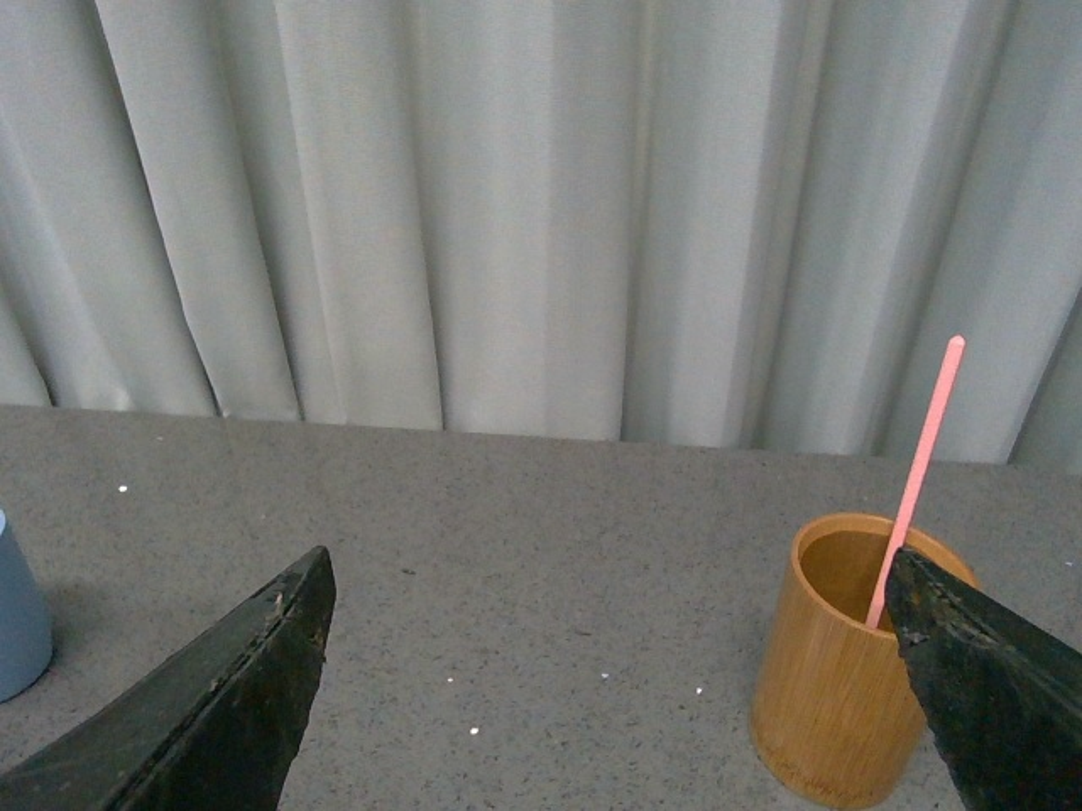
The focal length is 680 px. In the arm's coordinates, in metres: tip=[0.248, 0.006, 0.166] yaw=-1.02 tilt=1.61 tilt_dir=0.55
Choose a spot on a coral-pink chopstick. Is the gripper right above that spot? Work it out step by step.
Coral-pink chopstick: at (956, 345)
Where the gripper would land: below the image
Gap right in the image ≈ 0.188 m
Gap up in the image ≈ 0.222 m
Image right, in the arm's axes = (cos(yaw), sin(yaw)) = (cos(-1.02), sin(-1.02)) = (0.523, -0.852)
Image up, in the arm's axes = (-sin(yaw), cos(yaw)) = (0.852, 0.523)
Move = gap right × image right + gap up × image up = 0.188 × (0.523, -0.852) + 0.222 × (0.852, 0.523) = (0.287, -0.044) m
Goal = tip + move = (0.248, 0.006) + (0.287, -0.044) = (0.535, -0.038) m
Distance to move = √(0.287² + (-0.044)²) = 0.290 m
Lined up (within 0.02 m)? 0.290 ≥ 0.02, so no
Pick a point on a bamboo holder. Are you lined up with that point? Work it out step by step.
Bamboo holder: at (836, 710)
Where the gripper would land: below the image
Gap right in the image ≈ 0.120 m
Gap up in the image ≈ 0.129 m
Image right, in the arm's axes = (cos(yaw), sin(yaw)) = (cos(-1.02), sin(-1.02)) = (0.523, -0.852)
Image up, in the arm's axes = (-sin(yaw), cos(yaw)) = (0.852, 0.523)
Move = gap right × image right + gap up × image up = 0.120 × (0.523, -0.852) + 0.129 × (0.852, 0.523) = (0.173, -0.035) m
Goal = tip + move = (0.248, 0.006) + (0.173, -0.035) = (0.421, -0.029) m
Distance to move = √(0.173² + (-0.035)²) = 0.177 m
Lined up (within 0.02 m)? 0.177 ≥ 0.02, so no
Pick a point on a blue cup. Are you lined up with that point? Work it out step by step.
Blue cup: at (24, 615)
Where the gripper would land: below the image
Gap right in the image ≈ -0.321 m
Gap up in the image ≈ 0.211 m
Image right, in the arm's axes = (cos(yaw), sin(yaw)) = (cos(-1.02), sin(-1.02)) = (0.523, -0.852)
Image up, in the arm's axes = (-sin(yaw), cos(yaw)) = (0.852, 0.523)
Move = gap right × image right + gap up × image up = -0.321 × (0.523, -0.852) + 0.211 × (0.852, 0.523) = (0.012, 0.384) m
Goal = tip + move = (0.248, 0.006) + (0.012, 0.384) = (0.260, 0.390) m
Distance to move = √(0.012² + 0.384²) = 0.384 m
Lined up (within 0.02 m)? 0.384 ≥ 0.02, so no
